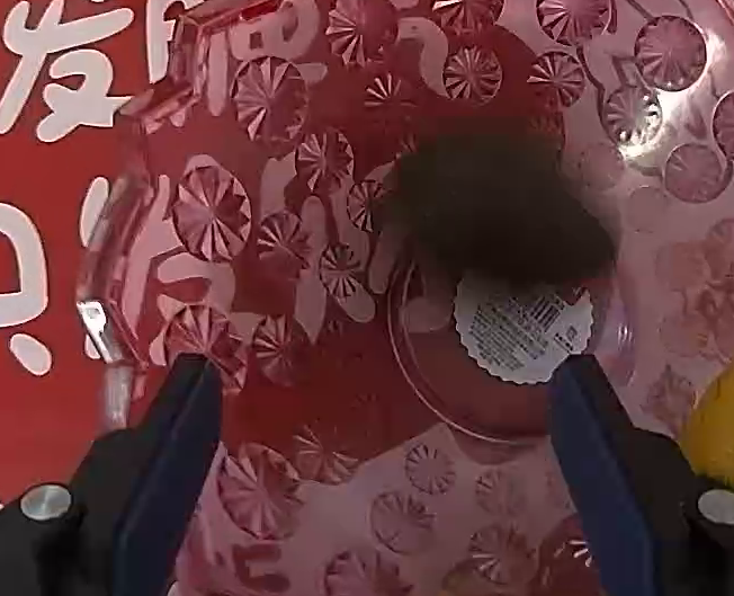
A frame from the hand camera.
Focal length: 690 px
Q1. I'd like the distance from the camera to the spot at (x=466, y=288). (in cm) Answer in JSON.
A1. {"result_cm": 25.3}

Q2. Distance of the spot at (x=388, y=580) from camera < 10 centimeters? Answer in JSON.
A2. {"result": false}

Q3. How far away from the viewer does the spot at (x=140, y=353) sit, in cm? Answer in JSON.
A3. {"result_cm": 17.2}

